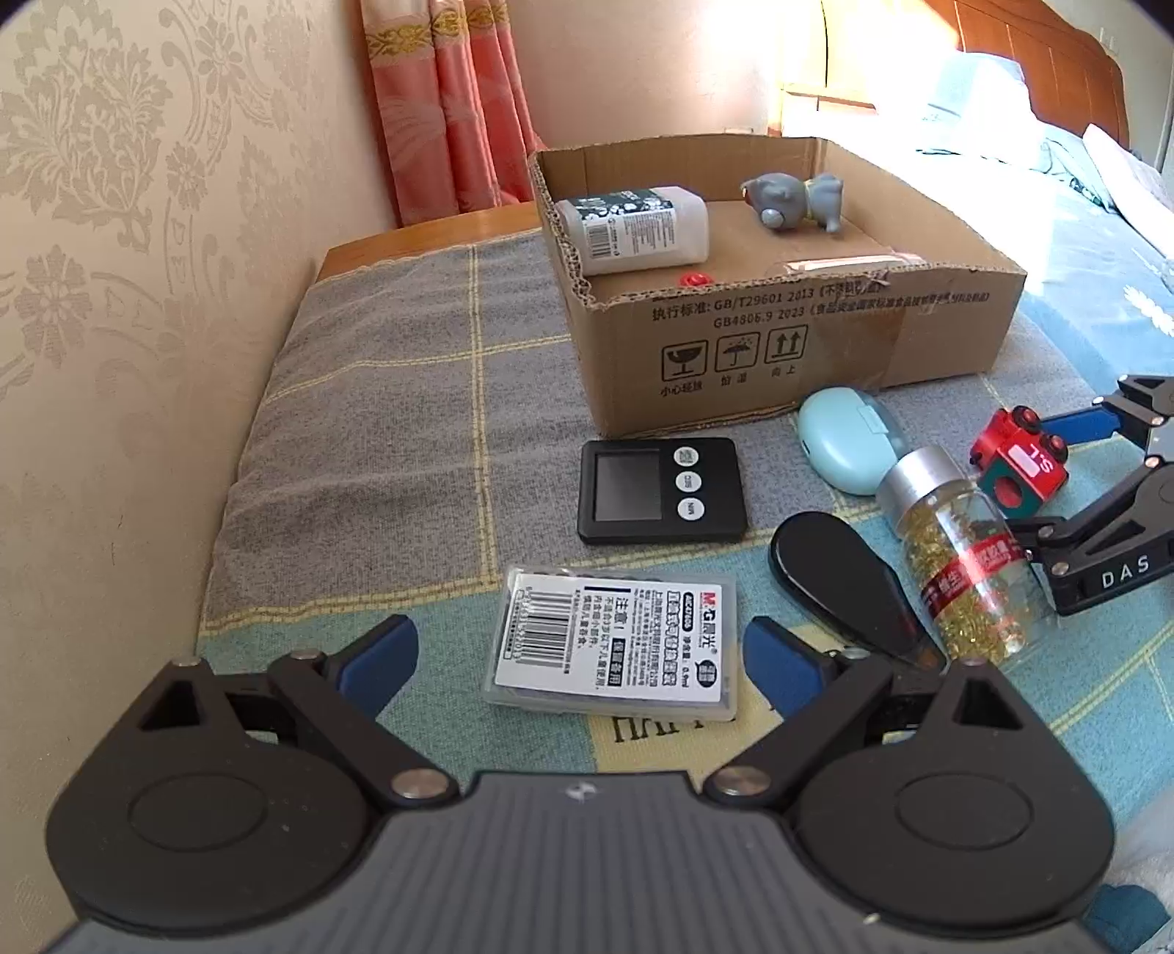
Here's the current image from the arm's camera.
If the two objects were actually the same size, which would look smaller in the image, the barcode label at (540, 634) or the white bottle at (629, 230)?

the white bottle

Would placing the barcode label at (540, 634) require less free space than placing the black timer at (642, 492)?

yes

